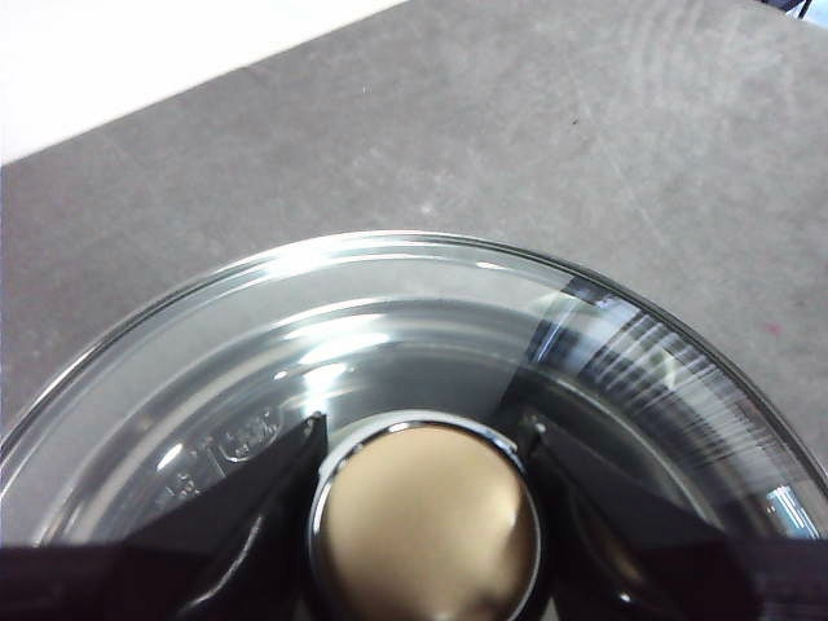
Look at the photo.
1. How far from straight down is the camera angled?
38 degrees.
